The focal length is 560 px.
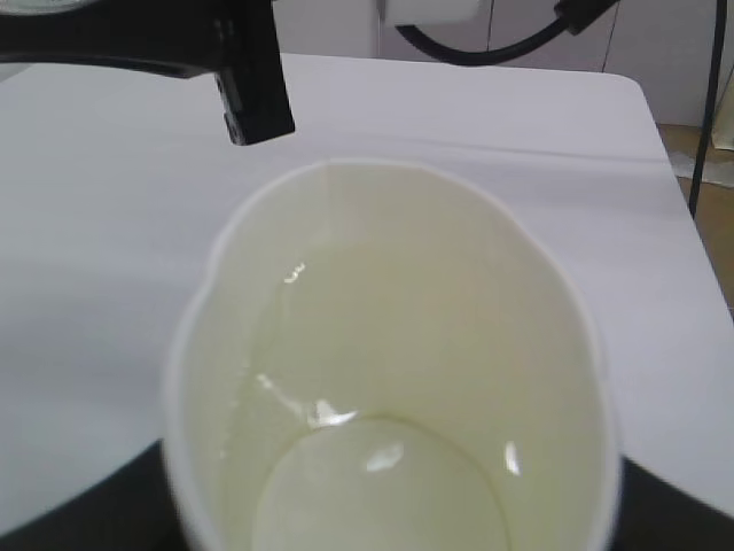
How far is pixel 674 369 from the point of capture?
251mm

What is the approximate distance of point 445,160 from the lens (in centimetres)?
40.4

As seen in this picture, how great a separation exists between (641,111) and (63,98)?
491 millimetres

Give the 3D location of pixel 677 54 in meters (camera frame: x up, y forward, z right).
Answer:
(0.600, 1.692, 0.922)

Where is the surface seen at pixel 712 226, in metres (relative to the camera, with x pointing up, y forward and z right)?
(0.077, 1.454, 0.883)

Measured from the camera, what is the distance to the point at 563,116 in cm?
46.1

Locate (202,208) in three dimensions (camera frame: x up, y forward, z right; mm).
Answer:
(30, 355, -103)

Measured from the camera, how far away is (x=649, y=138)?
42.9 centimetres

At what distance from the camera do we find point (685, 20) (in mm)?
1630

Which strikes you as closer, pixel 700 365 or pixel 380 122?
pixel 700 365

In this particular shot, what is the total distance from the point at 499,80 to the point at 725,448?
38.4 cm

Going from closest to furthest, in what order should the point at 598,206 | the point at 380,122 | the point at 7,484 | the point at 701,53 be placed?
the point at 7,484, the point at 598,206, the point at 380,122, the point at 701,53

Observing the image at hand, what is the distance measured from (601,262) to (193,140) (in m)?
0.301

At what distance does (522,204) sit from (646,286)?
9.1cm

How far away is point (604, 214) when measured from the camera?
348 millimetres

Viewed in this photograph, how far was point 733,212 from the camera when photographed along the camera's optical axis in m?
1.498

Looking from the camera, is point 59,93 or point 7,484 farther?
point 59,93

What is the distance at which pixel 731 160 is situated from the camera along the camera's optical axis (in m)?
1.713

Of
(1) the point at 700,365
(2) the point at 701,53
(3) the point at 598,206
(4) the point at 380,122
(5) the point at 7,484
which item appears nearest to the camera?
(5) the point at 7,484

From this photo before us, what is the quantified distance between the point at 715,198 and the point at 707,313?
1.510 m

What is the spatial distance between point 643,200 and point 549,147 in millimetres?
83

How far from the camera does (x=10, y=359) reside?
0.256 m

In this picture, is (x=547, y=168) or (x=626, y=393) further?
(x=547, y=168)
